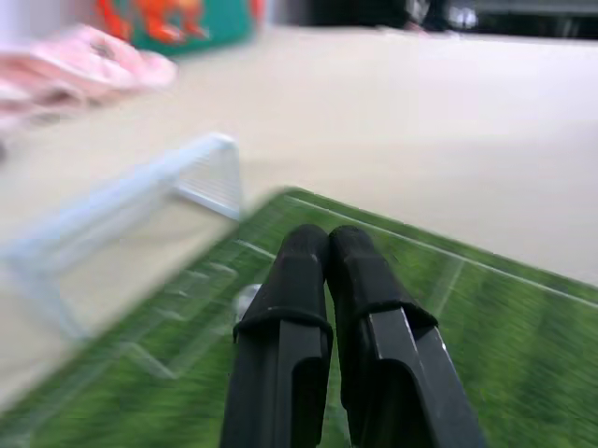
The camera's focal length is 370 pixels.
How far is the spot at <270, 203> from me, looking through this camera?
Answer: 10.1 inches.
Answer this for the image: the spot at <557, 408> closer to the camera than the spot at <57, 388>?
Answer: Yes.
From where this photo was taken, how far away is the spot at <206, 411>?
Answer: 5.7 inches.
